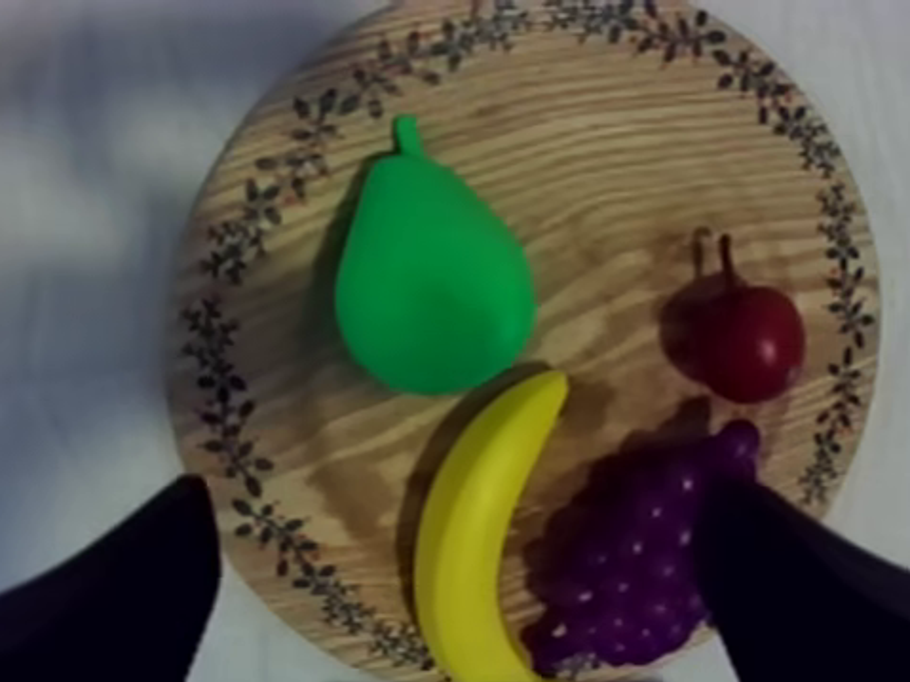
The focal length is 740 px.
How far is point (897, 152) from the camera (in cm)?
32.9
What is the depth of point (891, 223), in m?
0.336
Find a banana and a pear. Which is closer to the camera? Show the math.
Banana: pixel (492, 456), depth ≈ 28.4 cm
Pear: pixel (434, 284), depth ≈ 24.1 cm
Comparison: 24.1 < 28.4
Closer: pear
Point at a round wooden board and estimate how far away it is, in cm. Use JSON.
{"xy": [616, 120], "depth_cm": 29.1}
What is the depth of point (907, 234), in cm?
33.9
